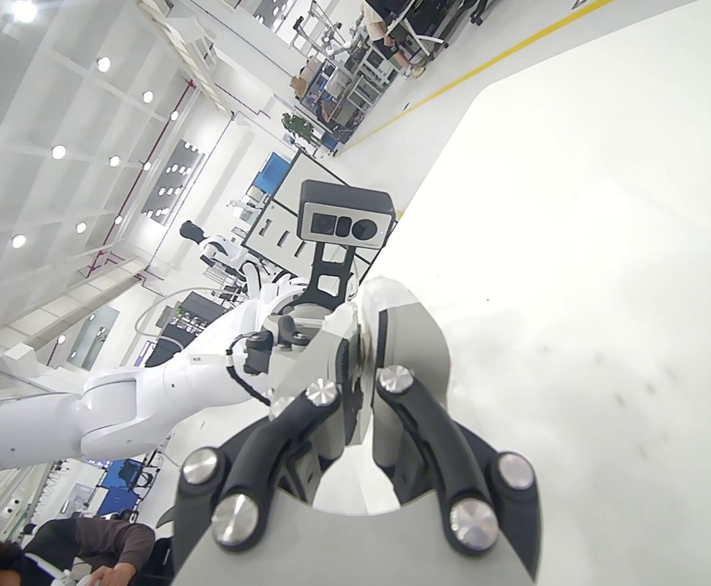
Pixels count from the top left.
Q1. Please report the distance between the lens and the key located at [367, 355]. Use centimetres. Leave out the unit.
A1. 11.3

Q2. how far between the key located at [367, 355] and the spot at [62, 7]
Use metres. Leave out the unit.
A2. 4.608

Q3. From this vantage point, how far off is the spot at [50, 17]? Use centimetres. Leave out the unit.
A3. 261.9

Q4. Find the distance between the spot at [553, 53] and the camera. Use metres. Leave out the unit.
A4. 1.802

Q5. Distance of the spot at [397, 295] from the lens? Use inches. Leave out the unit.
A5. 4.1

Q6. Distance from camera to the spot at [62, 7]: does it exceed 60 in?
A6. Yes.

